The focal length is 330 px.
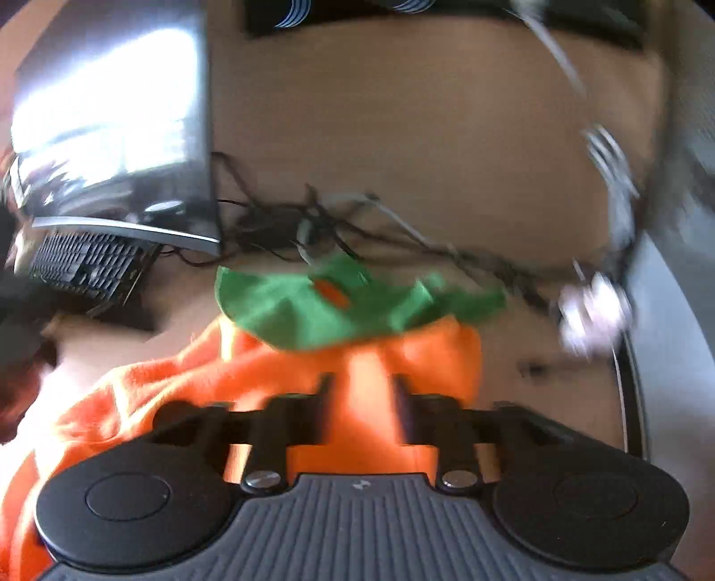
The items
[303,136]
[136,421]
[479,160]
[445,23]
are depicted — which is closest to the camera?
[136,421]

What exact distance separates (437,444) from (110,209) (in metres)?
0.44

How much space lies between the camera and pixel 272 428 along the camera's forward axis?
0.07 metres

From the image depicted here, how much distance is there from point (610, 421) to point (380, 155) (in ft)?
1.20

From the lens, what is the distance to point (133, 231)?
321mm

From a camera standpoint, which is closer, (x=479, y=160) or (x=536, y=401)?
(x=536, y=401)

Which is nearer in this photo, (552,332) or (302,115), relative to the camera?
(552,332)

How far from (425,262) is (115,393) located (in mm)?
357

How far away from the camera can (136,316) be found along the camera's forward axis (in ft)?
1.16

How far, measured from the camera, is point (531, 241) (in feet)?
1.16

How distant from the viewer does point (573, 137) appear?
263 millimetres

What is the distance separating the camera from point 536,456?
0.06 meters

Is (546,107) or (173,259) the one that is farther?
(173,259)

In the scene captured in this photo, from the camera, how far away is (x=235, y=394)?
21.3 centimetres

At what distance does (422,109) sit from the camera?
1.032 ft

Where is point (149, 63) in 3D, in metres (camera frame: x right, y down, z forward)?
(-0.184, -0.210, 0.190)

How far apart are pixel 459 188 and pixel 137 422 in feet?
1.27

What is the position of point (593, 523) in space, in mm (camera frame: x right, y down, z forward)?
(41, 38, 38)

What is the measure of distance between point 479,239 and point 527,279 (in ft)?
0.25

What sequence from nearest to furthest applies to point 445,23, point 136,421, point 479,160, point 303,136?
point 136,421
point 445,23
point 479,160
point 303,136

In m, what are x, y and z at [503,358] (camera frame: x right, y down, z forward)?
(0.130, 0.049, 0.284)

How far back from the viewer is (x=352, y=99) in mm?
333

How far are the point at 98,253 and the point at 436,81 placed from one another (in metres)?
0.50
